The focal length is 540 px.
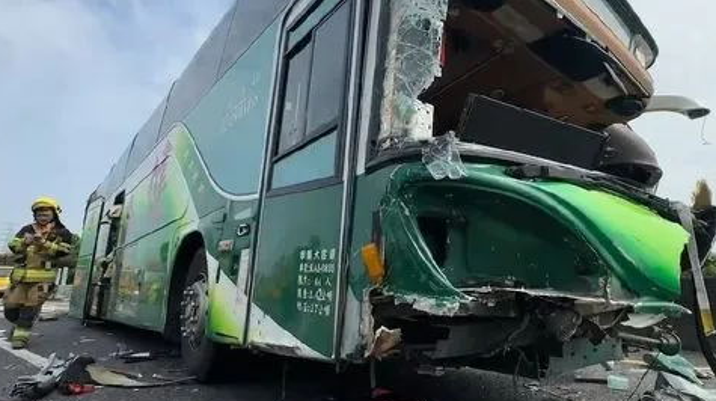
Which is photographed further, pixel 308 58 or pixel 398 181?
pixel 308 58

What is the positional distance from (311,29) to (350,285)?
5.02 feet

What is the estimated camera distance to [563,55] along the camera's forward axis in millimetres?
3140

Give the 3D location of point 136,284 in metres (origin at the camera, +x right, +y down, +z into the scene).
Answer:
(-2.46, 0.93, 5.99)

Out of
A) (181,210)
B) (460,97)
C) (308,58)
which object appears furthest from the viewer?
(181,210)

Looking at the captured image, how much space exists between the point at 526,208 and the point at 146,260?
4.67 meters

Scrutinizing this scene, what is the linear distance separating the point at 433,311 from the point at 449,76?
78.8 inches

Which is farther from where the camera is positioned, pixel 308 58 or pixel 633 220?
pixel 308 58

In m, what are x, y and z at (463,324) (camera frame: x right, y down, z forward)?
(0.44, 0.52, 2.24)

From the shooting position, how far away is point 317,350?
239 cm

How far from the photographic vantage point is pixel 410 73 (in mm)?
2299

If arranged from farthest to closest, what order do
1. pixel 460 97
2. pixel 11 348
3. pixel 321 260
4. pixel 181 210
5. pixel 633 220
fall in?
pixel 11 348 > pixel 181 210 > pixel 460 97 > pixel 321 260 > pixel 633 220

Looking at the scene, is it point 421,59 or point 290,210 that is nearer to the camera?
point 421,59

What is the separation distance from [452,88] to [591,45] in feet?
2.98

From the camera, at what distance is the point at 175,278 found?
4.74 m

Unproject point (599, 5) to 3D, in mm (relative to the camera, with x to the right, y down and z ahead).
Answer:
(1424, -1152, 3174)

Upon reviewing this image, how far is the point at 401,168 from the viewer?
2.14 m

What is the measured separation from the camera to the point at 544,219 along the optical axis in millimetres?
2102

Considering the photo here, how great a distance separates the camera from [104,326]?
32.1 ft

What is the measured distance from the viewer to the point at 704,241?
273 centimetres

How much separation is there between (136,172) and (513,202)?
20.8 feet

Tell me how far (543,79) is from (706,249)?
1.39 metres

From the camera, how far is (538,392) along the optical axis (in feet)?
12.7
